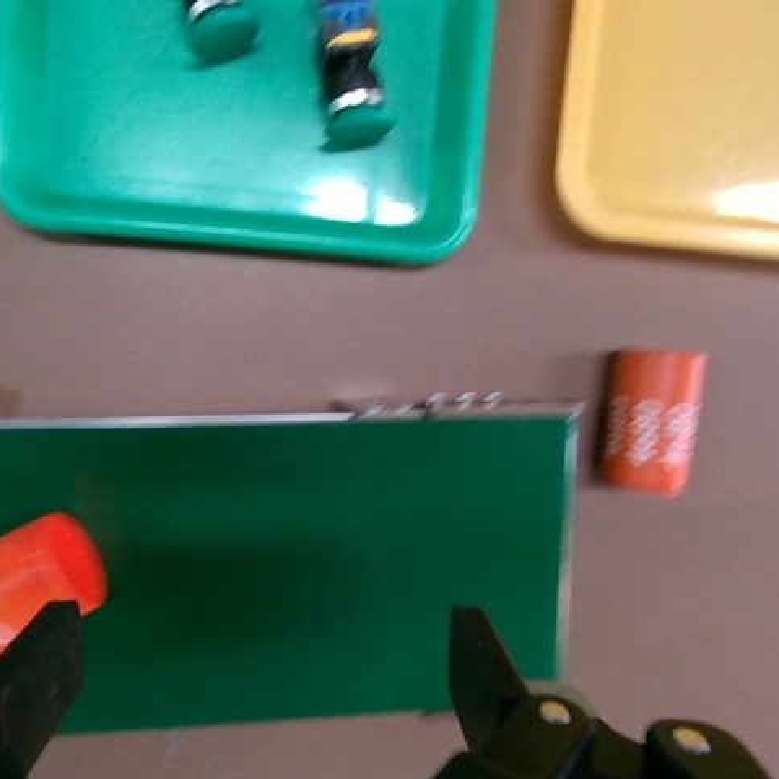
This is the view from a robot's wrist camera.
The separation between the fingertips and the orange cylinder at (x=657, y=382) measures 0.294 meters.
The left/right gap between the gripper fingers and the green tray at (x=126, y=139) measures 0.088 meters left.
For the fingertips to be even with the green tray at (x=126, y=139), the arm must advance 0.196 meters.
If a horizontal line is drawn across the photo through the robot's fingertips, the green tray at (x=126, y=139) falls above it.
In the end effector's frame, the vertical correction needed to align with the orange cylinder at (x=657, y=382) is 0.042 meters up.
